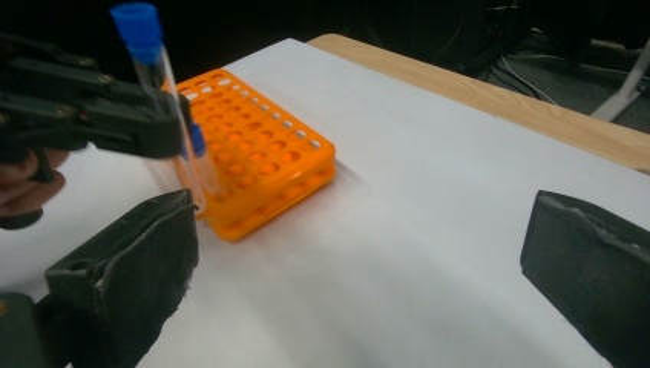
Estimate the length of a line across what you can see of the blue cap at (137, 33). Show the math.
True size ≈ 1.6 cm
Edges: (123, 39), (160, 24)
Size in pixels = √((160 - 123)² + (39 - 24)²) = 40 px
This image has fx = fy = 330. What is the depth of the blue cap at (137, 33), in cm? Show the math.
Depth = focal length × true size / size in pixels = 330 × 1.6 / 40 = 13.2 cm
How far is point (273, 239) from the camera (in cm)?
29.1
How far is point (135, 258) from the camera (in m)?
0.063
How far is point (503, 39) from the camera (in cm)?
164.2
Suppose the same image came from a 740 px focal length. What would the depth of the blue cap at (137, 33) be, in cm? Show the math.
Depth = focal length × true size / size in pixels = 740 × 1.6 / 40 = 29.6 cm
